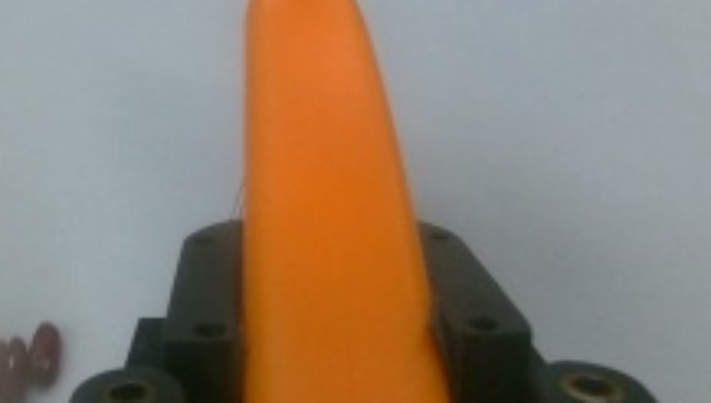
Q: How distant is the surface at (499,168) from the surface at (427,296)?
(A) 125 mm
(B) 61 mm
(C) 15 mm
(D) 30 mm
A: (A) 125 mm
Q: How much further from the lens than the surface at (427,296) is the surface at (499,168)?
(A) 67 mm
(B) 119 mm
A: (B) 119 mm
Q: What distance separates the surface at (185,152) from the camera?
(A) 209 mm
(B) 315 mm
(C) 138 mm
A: (A) 209 mm
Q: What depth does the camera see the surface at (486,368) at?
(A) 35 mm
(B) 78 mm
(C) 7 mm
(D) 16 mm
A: (B) 78 mm
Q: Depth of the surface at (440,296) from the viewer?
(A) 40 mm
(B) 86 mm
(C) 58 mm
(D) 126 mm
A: (B) 86 mm
